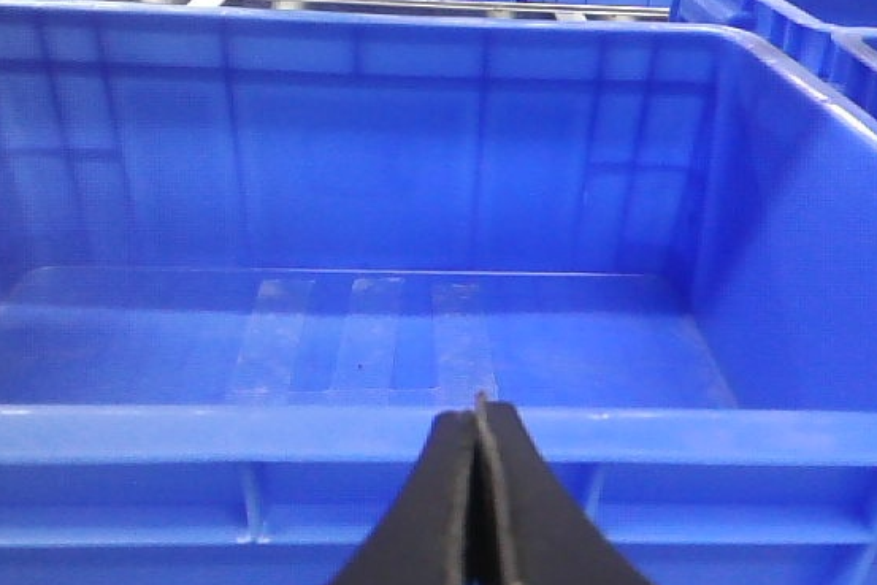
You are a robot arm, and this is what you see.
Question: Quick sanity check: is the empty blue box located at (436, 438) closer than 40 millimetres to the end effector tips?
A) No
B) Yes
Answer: B)

